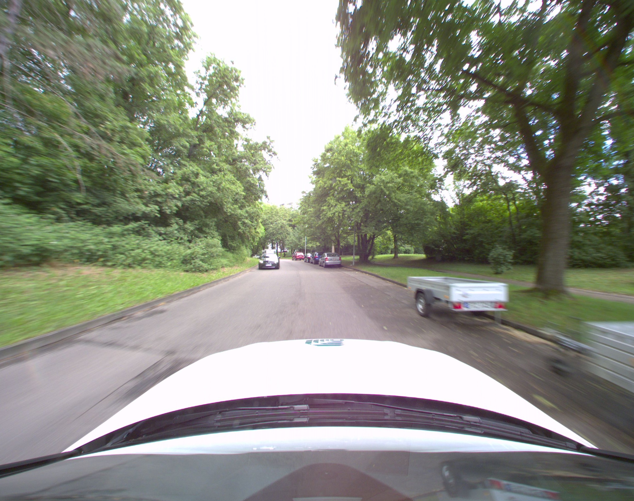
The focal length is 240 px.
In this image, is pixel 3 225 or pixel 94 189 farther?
pixel 94 189

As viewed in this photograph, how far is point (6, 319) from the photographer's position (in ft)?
13.5

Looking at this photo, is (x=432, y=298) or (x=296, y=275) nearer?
(x=432, y=298)

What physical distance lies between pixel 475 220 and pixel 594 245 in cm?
881

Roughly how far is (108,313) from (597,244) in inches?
886

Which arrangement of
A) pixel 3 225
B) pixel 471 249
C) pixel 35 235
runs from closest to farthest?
pixel 3 225, pixel 35 235, pixel 471 249

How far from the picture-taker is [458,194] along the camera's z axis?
22319mm

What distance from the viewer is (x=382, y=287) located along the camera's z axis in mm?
9980

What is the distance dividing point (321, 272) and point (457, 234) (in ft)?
47.0

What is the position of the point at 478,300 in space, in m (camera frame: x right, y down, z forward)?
(3.18, 1.03, 4.79)

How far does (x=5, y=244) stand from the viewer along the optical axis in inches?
241

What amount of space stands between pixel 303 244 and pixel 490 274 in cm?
3863

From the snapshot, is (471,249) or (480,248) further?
(471,249)

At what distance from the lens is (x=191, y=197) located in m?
14.1

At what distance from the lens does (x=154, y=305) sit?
6735mm

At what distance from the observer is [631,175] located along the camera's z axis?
12.1m

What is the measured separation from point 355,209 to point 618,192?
15882 mm

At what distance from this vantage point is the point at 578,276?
11.7 m

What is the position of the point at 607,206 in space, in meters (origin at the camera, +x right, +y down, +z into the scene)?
(17.86, -2.66, 14.81)

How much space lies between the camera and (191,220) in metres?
15.9

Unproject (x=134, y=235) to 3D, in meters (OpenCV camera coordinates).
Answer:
(-9.51, -0.66, 12.05)

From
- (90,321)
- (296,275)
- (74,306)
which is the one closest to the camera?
(90,321)

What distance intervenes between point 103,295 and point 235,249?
21492 millimetres
